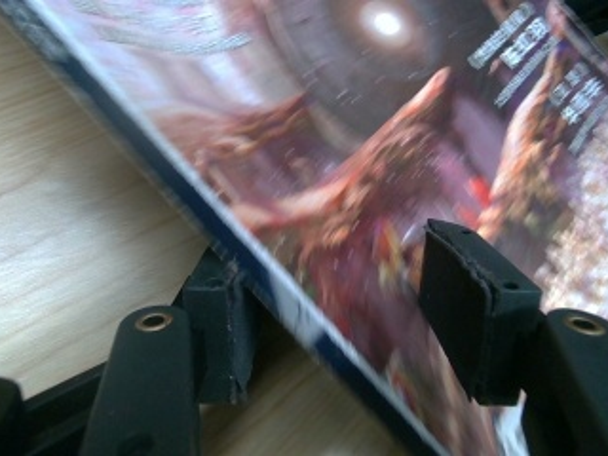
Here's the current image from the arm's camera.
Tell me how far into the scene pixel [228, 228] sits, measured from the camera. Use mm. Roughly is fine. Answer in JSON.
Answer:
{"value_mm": 81}
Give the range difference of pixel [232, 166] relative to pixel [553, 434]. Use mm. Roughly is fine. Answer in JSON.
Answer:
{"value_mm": 29}
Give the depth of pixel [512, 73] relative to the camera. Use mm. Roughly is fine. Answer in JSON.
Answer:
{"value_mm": 158}
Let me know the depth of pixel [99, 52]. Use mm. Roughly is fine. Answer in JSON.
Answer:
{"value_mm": 84}
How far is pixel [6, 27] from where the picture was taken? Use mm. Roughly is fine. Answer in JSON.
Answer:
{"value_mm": 113}
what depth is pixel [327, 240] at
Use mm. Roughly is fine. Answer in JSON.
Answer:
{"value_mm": 93}
